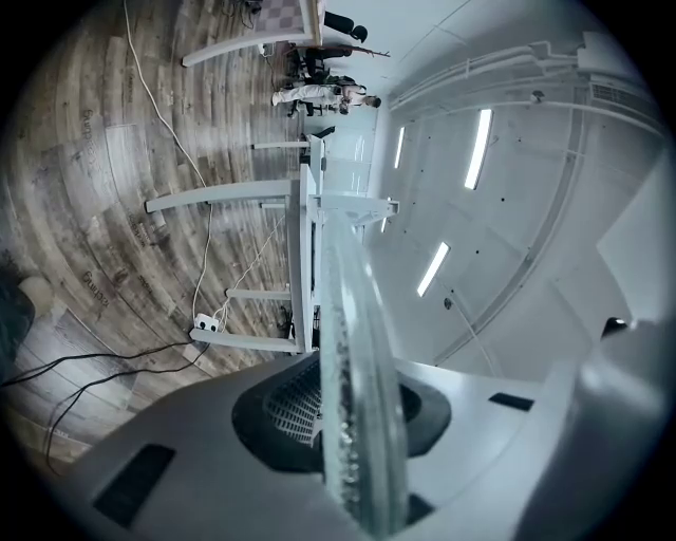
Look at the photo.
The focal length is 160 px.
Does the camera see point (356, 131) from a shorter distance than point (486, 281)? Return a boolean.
false
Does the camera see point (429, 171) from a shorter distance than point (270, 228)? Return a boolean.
false
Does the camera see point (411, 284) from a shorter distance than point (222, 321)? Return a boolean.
false
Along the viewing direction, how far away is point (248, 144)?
approximately 3.9 feet
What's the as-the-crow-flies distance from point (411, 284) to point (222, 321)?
approximately 15.0 feet
